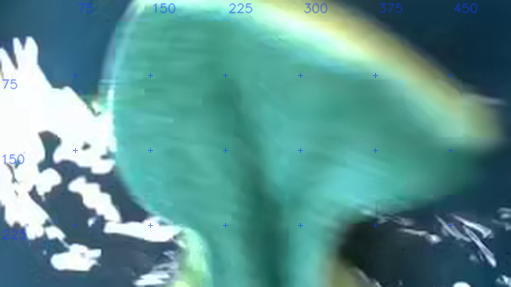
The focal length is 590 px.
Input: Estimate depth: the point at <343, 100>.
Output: 97 mm.
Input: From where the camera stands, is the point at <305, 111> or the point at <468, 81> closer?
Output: The point at <305, 111>.
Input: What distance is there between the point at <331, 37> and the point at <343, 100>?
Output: 11 mm.
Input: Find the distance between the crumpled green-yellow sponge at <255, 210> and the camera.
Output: 107 mm.
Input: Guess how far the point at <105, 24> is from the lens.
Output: 130 mm.
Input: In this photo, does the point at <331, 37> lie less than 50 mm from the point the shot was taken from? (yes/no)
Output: No.
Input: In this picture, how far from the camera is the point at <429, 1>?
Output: 119 mm.
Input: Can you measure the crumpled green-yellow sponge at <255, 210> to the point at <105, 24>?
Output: 55 mm.
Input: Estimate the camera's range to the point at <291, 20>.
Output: 93 mm.
